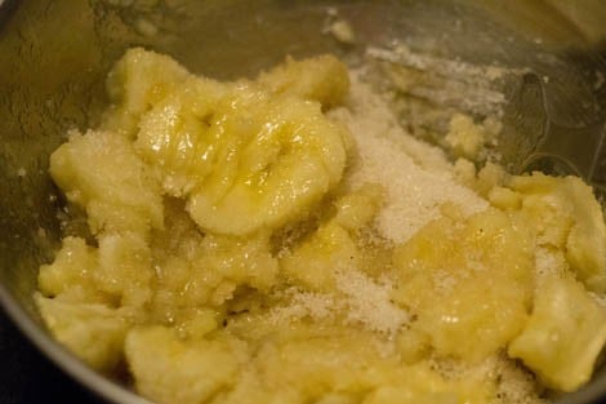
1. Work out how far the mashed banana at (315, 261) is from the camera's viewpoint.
28 centimeters.
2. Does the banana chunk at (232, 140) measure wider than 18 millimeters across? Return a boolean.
True
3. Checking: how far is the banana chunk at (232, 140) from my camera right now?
29 centimeters.
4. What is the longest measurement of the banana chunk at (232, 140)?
6 centimeters.
